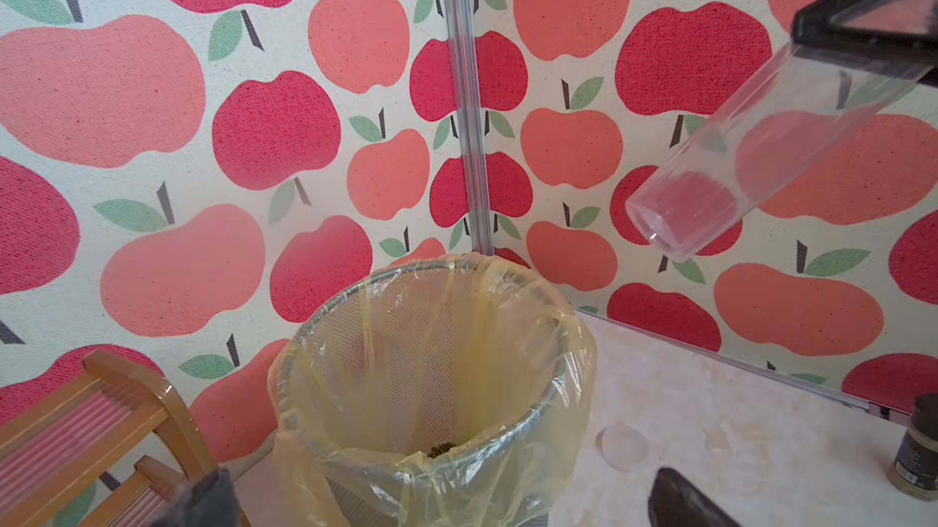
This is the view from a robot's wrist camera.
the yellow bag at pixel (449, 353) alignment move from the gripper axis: right 0.6 centimeters, down 22.4 centimeters
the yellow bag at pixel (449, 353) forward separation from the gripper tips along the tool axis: 31.3 centimeters
